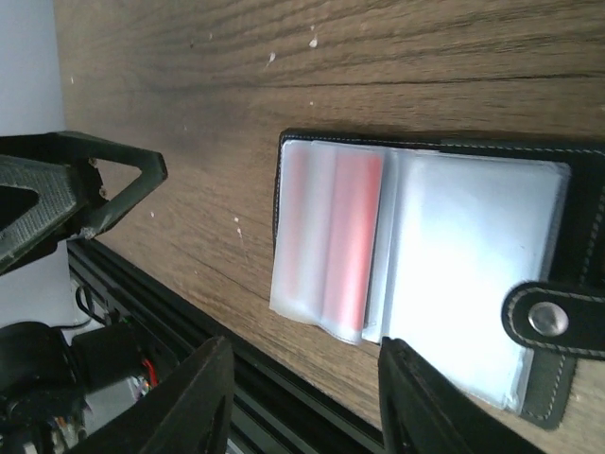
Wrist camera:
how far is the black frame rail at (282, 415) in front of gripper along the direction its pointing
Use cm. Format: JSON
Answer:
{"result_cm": 10.7}
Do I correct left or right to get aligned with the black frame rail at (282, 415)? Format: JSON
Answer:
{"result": "left"}
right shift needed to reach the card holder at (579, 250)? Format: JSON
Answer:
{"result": true}
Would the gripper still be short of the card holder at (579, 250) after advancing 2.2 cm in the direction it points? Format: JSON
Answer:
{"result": true}
